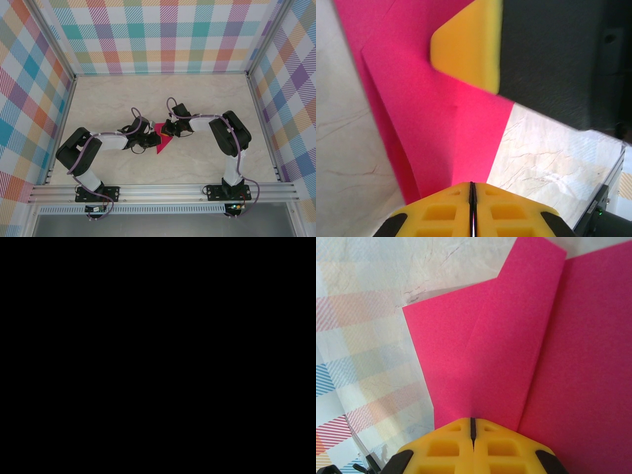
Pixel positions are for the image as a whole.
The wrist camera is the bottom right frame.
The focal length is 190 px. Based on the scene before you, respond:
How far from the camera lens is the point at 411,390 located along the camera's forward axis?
0.138m

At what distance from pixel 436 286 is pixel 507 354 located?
0.042m

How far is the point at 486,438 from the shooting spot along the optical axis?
71mm

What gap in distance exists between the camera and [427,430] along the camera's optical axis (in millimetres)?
142

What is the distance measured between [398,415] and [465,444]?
134mm

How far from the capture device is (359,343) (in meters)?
0.196

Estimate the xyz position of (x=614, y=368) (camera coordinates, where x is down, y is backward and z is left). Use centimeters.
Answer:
(0.3, -4.5, -3.3)

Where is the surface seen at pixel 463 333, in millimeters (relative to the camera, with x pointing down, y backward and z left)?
(-9, -76, 3)

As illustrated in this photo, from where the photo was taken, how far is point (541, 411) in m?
0.064

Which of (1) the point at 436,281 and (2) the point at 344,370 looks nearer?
(1) the point at 436,281

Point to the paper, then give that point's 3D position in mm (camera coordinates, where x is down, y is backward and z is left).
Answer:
[513, 345], at (-3, -63, -14)

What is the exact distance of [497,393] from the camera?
0.248 feet

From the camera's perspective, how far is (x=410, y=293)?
9.6 cm

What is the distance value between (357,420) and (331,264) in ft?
1.133

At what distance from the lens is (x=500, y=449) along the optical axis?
0.071m

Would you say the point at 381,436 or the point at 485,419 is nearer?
the point at 485,419

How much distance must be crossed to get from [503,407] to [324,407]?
0.660m

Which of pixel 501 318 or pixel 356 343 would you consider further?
pixel 356 343
